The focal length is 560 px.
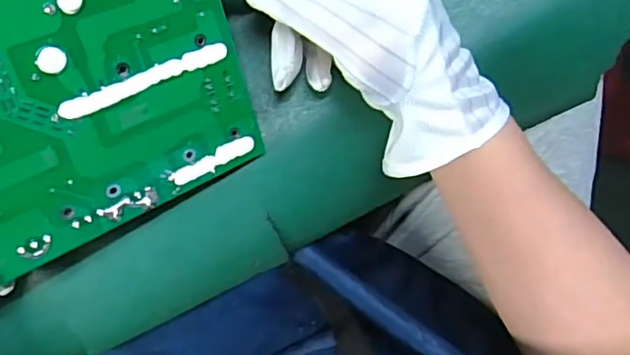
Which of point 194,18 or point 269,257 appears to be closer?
point 194,18

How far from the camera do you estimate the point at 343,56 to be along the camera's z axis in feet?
0.823

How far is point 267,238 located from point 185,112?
0.092 m

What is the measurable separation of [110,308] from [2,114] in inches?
5.30

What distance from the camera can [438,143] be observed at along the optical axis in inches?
10.91

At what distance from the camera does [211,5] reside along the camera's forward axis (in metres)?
0.267

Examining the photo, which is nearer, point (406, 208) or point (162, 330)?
point (162, 330)

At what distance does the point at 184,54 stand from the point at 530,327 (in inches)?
9.85

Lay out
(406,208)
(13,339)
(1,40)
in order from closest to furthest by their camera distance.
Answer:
(1,40) < (13,339) < (406,208)

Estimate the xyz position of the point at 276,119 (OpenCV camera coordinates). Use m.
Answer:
(-0.022, -0.033, 0.317)

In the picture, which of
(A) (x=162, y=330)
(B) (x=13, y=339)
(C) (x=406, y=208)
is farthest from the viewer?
(C) (x=406, y=208)

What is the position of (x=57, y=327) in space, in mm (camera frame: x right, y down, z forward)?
(-142, 82, 320)

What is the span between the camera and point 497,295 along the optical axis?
0.349m

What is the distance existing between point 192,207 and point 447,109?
14.9cm

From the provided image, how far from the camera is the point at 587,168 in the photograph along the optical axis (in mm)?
462

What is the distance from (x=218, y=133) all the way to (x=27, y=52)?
3.72 inches

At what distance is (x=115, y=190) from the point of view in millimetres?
266

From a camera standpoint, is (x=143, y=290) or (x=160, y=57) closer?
(x=160, y=57)

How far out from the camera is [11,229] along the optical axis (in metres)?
0.244

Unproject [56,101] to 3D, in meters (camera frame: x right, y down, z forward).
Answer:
(-0.110, -0.033, 0.240)

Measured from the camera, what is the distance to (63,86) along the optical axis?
0.789 ft

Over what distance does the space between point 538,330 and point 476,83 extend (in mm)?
156

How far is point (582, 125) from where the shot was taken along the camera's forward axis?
44.1 centimetres
